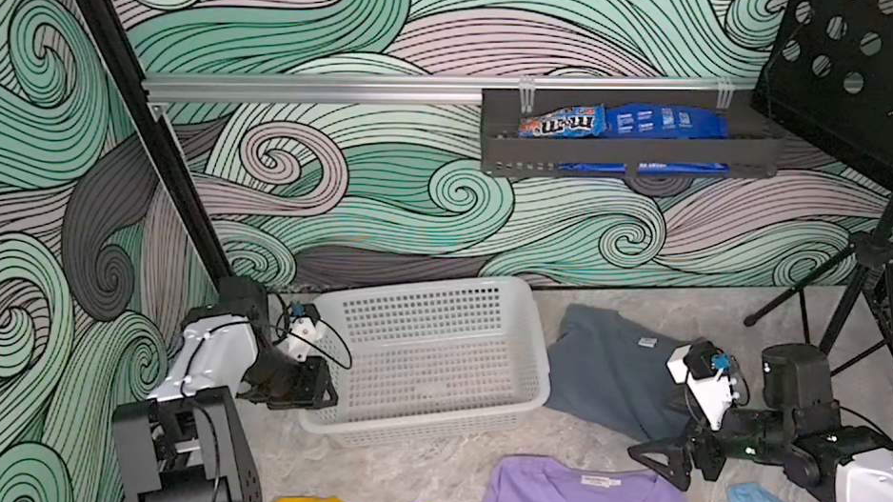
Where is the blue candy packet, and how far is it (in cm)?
(649, 121), 93.6 cm
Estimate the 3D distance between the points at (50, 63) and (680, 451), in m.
0.86
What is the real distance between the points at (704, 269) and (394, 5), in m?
0.67
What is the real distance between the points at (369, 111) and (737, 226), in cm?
62.9
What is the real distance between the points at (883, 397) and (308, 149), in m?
0.98
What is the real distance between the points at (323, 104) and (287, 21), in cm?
11.9
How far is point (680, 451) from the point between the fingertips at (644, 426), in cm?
10.6
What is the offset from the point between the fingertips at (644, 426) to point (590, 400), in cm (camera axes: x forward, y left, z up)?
20.3, 5.0, 1.5
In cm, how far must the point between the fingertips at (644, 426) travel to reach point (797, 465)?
22.0
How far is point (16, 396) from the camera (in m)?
0.76
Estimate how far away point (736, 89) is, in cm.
95.1
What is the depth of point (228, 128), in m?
1.04
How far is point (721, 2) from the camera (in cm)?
89.7
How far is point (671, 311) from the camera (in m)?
1.21
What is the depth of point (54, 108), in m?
0.83
